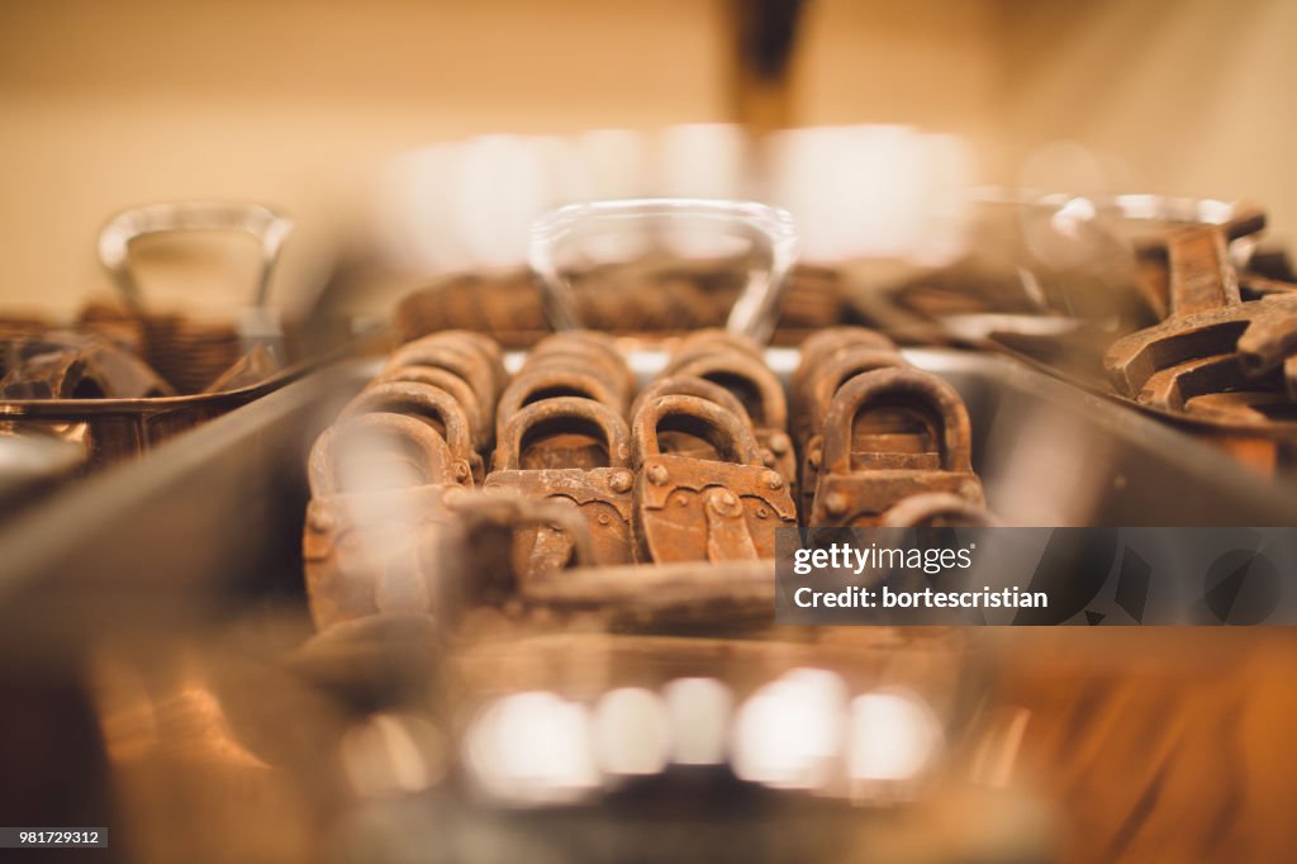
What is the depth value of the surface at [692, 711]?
30.2 centimetres
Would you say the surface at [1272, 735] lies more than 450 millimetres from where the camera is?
No
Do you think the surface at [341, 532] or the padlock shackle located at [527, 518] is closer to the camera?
The padlock shackle located at [527, 518]
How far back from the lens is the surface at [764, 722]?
30.1 centimetres
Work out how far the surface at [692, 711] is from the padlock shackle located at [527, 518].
8.7 centimetres
